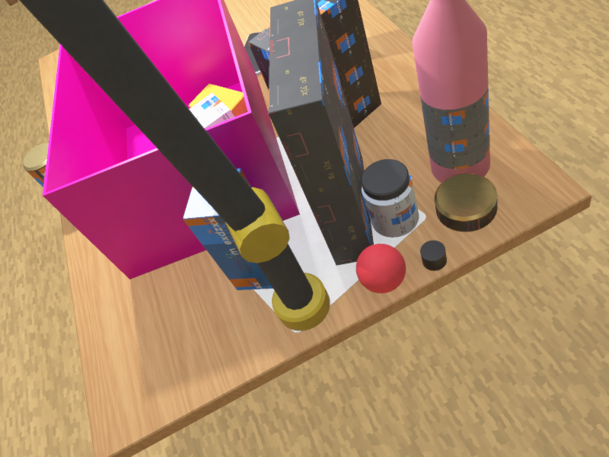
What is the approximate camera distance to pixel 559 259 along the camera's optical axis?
1363mm

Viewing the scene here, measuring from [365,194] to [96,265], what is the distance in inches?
19.36

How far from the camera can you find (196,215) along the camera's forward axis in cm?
67.2

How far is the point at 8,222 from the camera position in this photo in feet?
6.846

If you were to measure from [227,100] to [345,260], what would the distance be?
432 millimetres

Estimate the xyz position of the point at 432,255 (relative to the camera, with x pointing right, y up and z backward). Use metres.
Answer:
(0.171, -0.036, -0.726)

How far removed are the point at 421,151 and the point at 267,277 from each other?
363mm

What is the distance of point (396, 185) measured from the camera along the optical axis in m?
0.714

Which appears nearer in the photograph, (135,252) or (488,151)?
(488,151)

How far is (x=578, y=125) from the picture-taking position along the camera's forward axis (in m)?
1.591

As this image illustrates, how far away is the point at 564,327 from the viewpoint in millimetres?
1261

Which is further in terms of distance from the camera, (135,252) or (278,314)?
(135,252)

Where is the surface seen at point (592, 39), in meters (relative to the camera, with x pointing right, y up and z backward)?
(0.944, 0.617, -1.776)

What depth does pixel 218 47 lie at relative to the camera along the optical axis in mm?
1052

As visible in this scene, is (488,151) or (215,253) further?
(488,151)

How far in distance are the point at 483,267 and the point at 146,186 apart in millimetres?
963

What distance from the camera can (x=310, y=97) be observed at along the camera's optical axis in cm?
55.5
